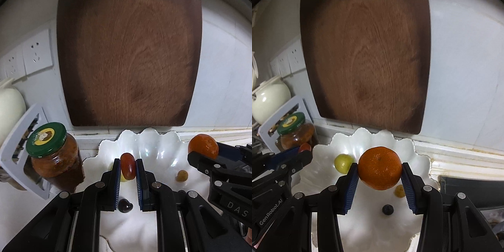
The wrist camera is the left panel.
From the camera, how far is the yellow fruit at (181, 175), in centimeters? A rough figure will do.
Somewhere near 23 centimeters.
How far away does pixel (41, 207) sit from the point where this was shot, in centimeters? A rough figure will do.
About 18 centimeters.
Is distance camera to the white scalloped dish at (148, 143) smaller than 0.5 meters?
Yes
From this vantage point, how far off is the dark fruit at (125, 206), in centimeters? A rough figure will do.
Its depth is about 18 centimeters.
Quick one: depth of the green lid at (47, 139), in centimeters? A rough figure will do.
About 16 centimeters from the camera.
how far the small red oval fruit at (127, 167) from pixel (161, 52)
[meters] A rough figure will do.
Somewhere around 0.19 meters.
